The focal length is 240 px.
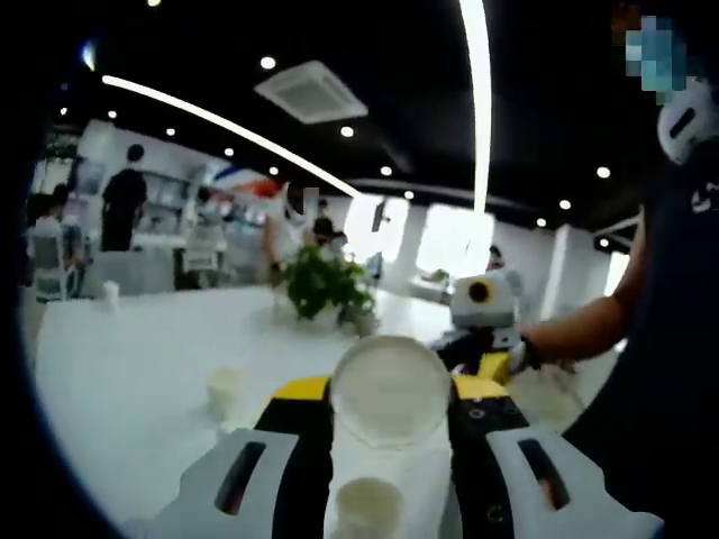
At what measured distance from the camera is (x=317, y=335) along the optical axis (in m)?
1.002

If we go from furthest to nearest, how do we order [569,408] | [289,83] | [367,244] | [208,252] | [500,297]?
[367,244], [208,252], [289,83], [569,408], [500,297]

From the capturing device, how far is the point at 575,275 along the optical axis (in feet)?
13.321

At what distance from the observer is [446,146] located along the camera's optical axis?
3856mm

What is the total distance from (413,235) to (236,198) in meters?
5.116

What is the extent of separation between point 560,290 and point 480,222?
2.696 metres

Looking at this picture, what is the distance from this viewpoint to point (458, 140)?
3.561m

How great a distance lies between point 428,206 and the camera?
6264 millimetres

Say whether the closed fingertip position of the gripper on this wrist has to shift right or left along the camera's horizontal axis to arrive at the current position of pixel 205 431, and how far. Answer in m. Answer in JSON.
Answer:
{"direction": "left", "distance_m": 0.359}

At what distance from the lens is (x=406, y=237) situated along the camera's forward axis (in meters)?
6.431

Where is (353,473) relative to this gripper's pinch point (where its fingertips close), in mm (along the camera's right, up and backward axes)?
(-54, -324, -214)

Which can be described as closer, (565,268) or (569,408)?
(569,408)

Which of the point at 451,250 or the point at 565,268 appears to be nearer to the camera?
the point at 565,268

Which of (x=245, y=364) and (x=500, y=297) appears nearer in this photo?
(x=500, y=297)

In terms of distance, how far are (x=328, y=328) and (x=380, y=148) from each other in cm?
450.7

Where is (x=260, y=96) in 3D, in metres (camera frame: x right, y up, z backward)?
(-2.108, 3.080, -2.828)

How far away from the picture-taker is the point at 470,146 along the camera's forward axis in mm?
3631

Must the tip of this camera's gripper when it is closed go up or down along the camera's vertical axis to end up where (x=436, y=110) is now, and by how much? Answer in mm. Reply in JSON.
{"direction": "up", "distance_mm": 2519}

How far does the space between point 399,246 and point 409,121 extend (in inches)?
140.27

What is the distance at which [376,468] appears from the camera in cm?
36.1

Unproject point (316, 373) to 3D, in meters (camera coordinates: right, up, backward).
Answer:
(-0.211, -0.307, -0.691)

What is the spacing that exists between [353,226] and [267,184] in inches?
121.08

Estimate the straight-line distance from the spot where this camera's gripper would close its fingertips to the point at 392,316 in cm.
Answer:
149.9

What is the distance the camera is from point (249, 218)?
604.2 cm

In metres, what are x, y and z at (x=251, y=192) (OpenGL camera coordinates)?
(-3.877, 2.446, -5.970)

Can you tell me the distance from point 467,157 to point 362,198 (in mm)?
3705

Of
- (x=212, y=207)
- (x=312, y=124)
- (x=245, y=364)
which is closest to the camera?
(x=245, y=364)
